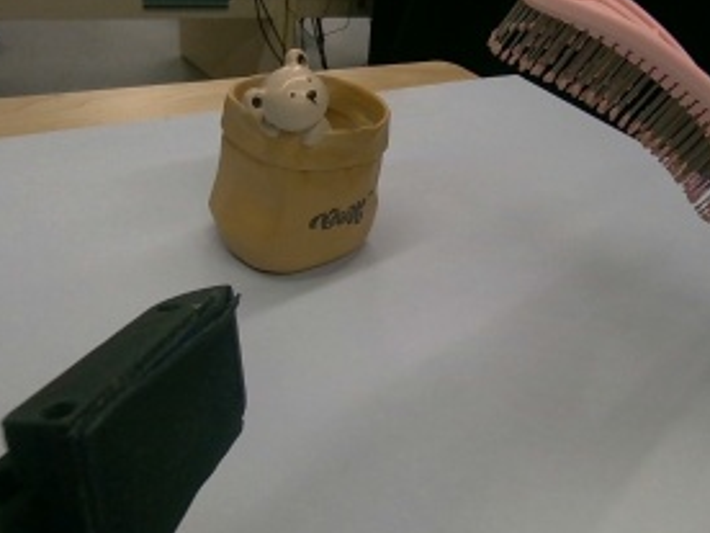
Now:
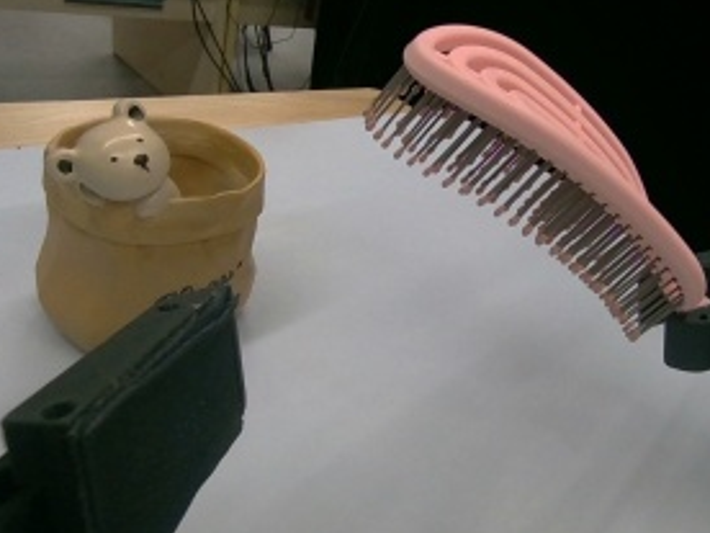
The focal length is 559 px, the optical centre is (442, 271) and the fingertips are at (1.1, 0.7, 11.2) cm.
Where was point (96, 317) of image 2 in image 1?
[266, 236]
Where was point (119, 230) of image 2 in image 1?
[288, 157]
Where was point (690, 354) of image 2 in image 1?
out of view
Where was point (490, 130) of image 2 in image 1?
[593, 43]
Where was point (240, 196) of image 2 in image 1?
[374, 132]
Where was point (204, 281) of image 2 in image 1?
[344, 205]
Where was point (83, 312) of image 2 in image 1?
[255, 232]
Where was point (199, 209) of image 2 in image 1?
[345, 141]
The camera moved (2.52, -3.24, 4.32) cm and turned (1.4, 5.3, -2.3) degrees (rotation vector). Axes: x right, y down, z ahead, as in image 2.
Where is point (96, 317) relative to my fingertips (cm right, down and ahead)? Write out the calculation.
Same point in image 1: (266, 236)
Lens distortion: small
Corrected for the turn = (266, 236) rotated by (-1.4, -5.3, 2.3) degrees = (209, 240)
Shift in x = 209 − 96 = 113 px
Pixels from centre = 209 − 442 = -233 px
Depth = (focal length × move right − pixels from centre × move ahead) ÷ shift = (559 × 2.52 − (-233) × 4.32) ÷ 113 = (1408.68 − (-1006.56)) ÷ 113 = 2415.24 ÷ 113 = 21.4 cm
Right of the camera ≈ -13.4 cm
Down from the camera ≈ 1.8 cm
From the fingertips = (right, down, depth) − fingertips = (-13.4, 1.8, 21.4) − (1.1, 0.7, 11.2) = (-14.5, 1.1, 10.2) cm
Would the fingertips close on that exact spot? no
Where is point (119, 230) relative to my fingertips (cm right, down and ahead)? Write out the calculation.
Same point in image 1: (288, 157)
Lens distortion: small
Corrected for the turn = (288, 157) rotated by (-1.4, -5.3, 2.3) degrees = (236, 161)
Shift in x = 236 − 119 = 117 px
Pixels from centre = 236 − 442 = -206 px
Depth = (focal length × move right − pixels from centre × move ahead) ÷ shift = (559 × 2.52 − (-206) × 4.32) ÷ 117 = (1408.68 − (-889.92)) ÷ 117 = 2298.6 ÷ 117 = 19.6 cm
Right of the camera = (x − centre x) × depth ÷ focal length = (119 − 442) × 19.6 ÷ 559 = -11.3 cm
Down from the camera = (y − centre y) × depth ÷ focal length = (230 − 271) × 19.6 ÷ 559 = -1.4 cm
From the fingertips = (right, down, depth) − fingertips = (-11.3, -1.4, 19.6) − (1.1, 0.7, 11.2) = (-12.4, -2.1, 8.4) cm
Would the fingertips close on that exact spot? no
